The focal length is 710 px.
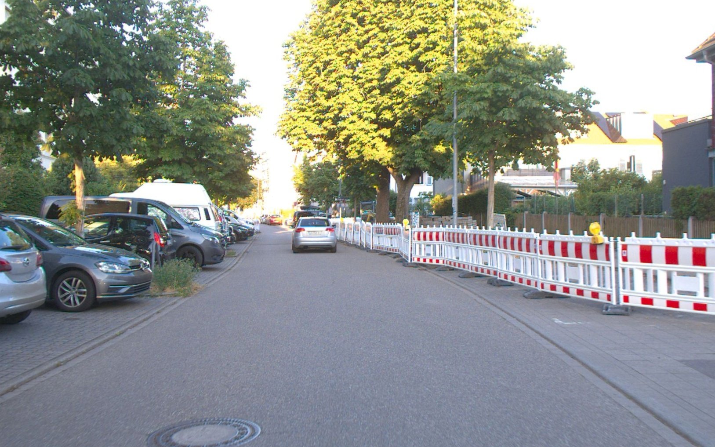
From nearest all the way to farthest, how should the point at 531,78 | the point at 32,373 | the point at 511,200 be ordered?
the point at 32,373, the point at 531,78, the point at 511,200

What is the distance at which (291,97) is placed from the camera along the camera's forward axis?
4160 cm

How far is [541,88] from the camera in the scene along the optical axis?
733 inches

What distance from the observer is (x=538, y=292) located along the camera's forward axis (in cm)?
1255

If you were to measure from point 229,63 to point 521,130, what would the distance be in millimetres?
11437

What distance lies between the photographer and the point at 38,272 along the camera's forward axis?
31.2 feet

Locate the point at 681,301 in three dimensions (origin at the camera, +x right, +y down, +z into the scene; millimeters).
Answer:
(4572, 1053, 9900)

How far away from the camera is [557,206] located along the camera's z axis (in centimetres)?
2923

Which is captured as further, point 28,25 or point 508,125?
point 508,125

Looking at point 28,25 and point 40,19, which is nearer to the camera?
point 28,25

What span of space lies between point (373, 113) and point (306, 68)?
4.43m

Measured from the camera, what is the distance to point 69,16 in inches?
508

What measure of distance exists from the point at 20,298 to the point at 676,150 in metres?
22.8

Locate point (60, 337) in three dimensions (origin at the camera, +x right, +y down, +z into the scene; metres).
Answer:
(-3.60, 1.32, 8.78)

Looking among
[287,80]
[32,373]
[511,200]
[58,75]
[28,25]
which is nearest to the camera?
[32,373]

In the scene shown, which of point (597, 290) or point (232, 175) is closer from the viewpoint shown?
point (597, 290)

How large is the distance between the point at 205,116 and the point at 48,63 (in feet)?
35.6

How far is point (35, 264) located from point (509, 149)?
14.4m

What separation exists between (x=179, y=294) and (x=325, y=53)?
78.3 feet

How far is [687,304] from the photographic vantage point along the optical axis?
32.3 feet

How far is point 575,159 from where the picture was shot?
168 feet

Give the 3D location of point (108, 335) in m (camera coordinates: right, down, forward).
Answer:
(-3.13, 1.34, 9.07)

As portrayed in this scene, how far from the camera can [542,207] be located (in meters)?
30.9
